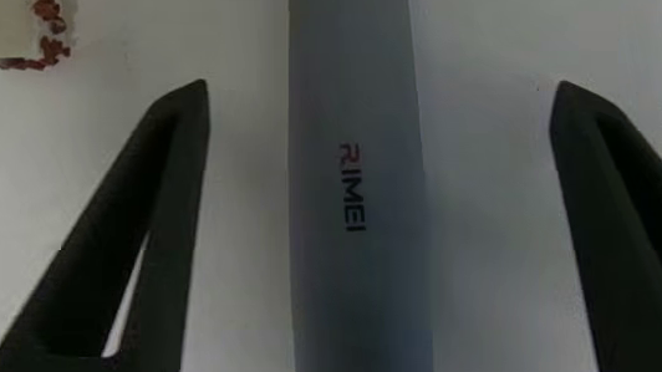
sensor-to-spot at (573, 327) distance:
136 millimetres
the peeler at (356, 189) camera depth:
133 millimetres
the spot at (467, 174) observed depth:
135 millimetres
